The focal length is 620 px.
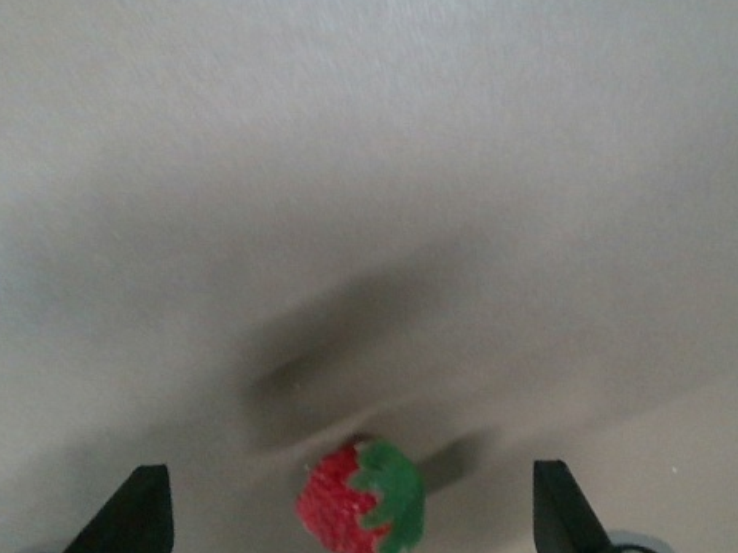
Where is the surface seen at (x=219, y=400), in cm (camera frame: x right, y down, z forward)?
(-4.3, 3.5, 17.9)

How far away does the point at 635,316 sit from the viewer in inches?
7.05

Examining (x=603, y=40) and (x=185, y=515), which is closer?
(x=603, y=40)

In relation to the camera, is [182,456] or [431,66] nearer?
[431,66]

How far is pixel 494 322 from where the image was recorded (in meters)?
0.177

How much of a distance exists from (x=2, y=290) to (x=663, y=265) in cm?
18.3

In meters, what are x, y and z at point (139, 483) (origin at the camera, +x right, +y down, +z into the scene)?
(-0.051, 0.046, 0.142)

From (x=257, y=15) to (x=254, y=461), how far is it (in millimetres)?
125

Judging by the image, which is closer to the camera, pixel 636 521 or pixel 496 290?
pixel 496 290

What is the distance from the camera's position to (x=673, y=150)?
166 millimetres

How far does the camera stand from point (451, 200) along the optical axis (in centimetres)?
16.6

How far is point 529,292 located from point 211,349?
0.300ft

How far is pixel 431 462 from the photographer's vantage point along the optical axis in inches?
7.48

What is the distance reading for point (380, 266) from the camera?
17.1 cm

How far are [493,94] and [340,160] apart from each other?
0.144ft

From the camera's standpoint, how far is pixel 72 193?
0.530 ft

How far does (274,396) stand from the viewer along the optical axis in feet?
0.595

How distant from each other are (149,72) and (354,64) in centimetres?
5.1

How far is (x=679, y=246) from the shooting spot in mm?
174

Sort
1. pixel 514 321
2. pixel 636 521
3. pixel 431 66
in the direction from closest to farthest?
pixel 431 66, pixel 514 321, pixel 636 521

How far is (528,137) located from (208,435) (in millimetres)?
124

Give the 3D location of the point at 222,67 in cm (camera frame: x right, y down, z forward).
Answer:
(-3.7, -5.3, 15.4)

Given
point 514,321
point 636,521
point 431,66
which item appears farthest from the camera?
point 636,521
